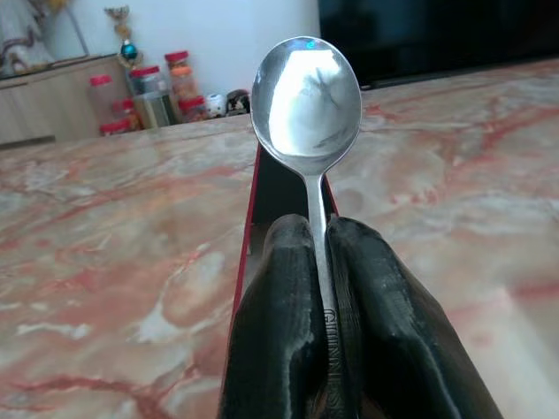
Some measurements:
Estimate how far from the lens the spot at pixel (416, 212) is. It's roughly 14.6 in from the lens.
what depth is the spot at pixel (533, 391) at 7.8 in.
distance the spot at pixel (187, 319) and the spot at pixel (141, 354) Approximately 1.6 in.
Which of these two is further from the camera: the spot at pixel (187, 319), the spot at pixel (279, 59)? The spot at pixel (187, 319) is the farther one.
Where along the depth axis is the spot at pixel (477, 219), counting from the camera? I'd estimate 13.4 in.
